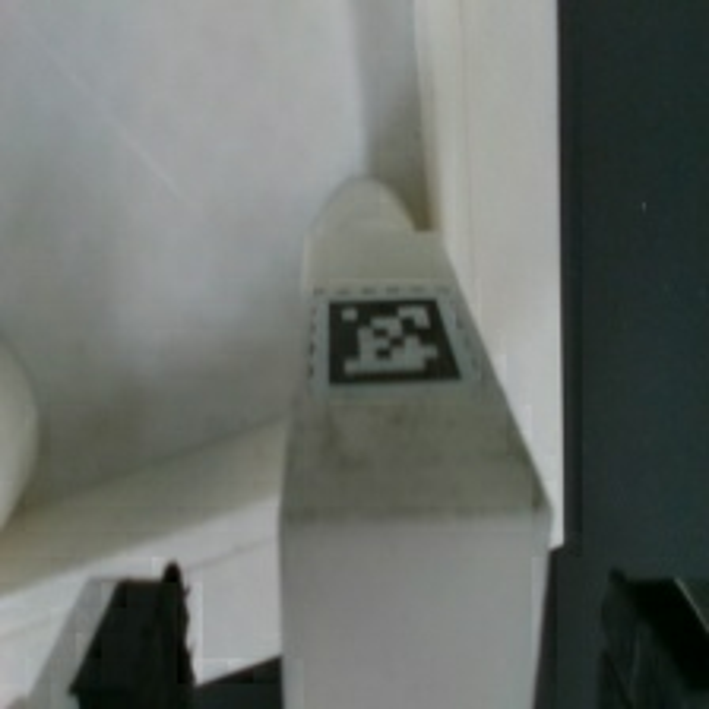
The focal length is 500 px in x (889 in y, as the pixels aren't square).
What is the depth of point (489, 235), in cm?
12.0
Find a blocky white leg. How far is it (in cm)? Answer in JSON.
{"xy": [406, 476], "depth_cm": 6.2}
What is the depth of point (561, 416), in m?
0.131
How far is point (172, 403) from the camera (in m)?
0.150
